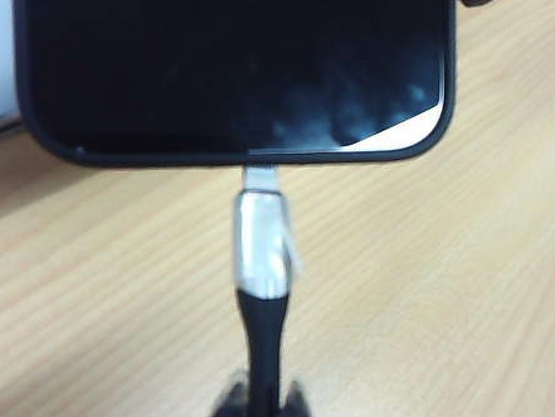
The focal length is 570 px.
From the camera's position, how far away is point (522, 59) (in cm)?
32.3

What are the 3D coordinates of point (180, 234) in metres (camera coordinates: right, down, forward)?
(-0.030, 0.008, 0.179)

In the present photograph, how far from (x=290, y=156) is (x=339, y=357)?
10.5 cm

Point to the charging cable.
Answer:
(259, 285)

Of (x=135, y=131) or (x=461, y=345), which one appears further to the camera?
(x=461, y=345)

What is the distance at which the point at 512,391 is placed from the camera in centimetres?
21.9

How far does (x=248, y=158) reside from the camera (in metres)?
0.102

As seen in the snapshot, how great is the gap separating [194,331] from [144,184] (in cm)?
4.7

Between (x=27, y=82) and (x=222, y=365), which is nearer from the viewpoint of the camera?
(x=27, y=82)

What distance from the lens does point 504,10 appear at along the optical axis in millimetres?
335

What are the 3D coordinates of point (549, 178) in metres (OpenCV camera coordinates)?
(0.141, -0.016, 0.288)

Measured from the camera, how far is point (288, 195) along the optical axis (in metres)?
0.204

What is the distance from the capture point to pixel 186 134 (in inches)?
3.93

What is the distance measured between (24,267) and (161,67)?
8.2 cm

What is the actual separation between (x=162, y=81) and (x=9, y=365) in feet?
0.287

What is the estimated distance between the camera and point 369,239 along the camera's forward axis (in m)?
0.214

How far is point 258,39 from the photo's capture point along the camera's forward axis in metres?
0.101

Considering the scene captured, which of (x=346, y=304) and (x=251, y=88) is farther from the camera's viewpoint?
(x=346, y=304)
